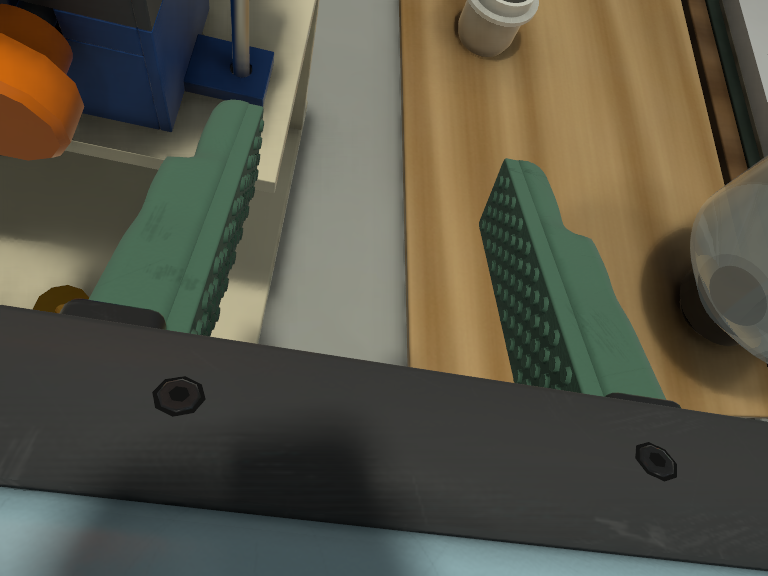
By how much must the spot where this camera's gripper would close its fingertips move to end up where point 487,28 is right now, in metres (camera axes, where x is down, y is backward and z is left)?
(-0.136, -0.243, -0.067)

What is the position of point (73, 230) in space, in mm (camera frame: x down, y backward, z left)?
(-29, -316, 159)

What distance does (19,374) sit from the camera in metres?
0.057

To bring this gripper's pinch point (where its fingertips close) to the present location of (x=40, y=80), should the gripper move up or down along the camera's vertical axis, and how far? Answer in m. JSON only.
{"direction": "up", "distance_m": 0.022}

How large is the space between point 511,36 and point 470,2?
3.8 centimetres

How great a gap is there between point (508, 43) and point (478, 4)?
3.9 cm

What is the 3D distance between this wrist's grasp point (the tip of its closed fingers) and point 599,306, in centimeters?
6.5

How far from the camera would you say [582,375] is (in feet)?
0.311

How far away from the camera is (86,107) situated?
207mm

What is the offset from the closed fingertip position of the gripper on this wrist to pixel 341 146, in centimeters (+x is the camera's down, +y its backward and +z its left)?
(-5.8, -23.0, 2.5)

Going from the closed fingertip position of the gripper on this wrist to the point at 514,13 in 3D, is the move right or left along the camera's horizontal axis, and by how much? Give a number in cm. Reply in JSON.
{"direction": "right", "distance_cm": 8.2}

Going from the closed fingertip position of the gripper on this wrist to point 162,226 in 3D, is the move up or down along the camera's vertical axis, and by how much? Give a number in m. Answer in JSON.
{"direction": "down", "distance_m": 0.019}

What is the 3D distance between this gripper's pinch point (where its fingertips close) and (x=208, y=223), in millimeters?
58

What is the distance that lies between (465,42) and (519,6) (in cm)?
4.7

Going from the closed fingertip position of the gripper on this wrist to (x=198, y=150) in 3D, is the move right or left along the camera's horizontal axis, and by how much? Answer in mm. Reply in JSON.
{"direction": "left", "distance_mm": 35}

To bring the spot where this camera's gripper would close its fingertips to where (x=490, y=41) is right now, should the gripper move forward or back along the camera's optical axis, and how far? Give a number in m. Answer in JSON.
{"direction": "forward", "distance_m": 0.252}

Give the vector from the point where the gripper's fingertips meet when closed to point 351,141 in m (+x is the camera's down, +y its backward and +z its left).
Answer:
(-0.062, -0.233, 0.019)

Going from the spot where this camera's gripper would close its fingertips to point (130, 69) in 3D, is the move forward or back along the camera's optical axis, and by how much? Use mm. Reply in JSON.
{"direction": "forward", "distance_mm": 37}

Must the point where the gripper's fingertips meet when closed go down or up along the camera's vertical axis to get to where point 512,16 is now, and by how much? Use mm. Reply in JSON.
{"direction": "up", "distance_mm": 139}

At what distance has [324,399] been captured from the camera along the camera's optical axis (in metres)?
0.063
